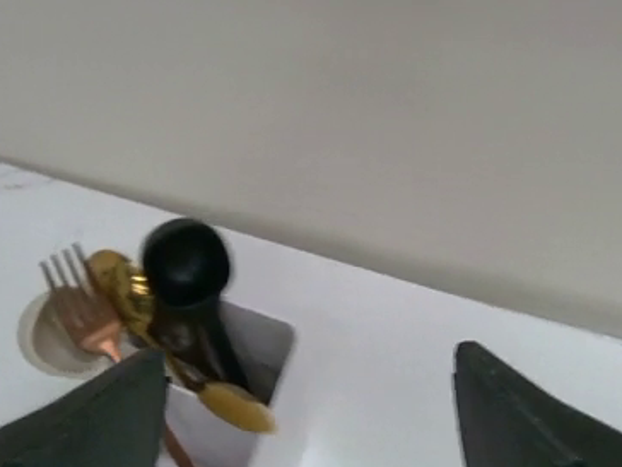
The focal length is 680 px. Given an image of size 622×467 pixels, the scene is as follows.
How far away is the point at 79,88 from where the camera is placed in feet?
1.666

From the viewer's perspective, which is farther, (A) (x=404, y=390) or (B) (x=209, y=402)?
(A) (x=404, y=390)

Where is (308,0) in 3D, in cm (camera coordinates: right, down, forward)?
(-0.1, -12.5, 37.3)

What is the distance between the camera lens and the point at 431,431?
1.447 ft

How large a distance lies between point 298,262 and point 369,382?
0.118 meters

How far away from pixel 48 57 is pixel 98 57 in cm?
4.7

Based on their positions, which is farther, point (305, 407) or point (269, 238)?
point (269, 238)

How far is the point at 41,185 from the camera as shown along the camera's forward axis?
607 mm

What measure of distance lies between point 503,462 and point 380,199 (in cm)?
38.1

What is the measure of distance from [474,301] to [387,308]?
6.6 cm

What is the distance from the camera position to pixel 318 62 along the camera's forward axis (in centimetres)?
40.3

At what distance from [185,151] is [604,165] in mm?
297

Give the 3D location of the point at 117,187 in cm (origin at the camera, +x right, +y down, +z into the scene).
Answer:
(-16.8, -3.9, 59.5)

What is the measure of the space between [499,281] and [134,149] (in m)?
0.302

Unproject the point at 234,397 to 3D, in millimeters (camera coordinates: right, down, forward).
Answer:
(-33, 71, 288)

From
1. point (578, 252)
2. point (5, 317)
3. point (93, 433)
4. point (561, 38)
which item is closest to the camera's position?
point (93, 433)

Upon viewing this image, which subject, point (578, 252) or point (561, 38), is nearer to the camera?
point (561, 38)

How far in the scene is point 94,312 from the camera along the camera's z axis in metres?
0.343

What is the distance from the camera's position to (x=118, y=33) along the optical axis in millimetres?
447

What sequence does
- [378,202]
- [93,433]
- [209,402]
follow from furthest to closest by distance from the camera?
[378,202]
[209,402]
[93,433]

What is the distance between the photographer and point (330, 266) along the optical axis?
531 millimetres

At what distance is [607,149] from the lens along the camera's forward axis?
0.373 m

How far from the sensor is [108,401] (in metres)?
0.110
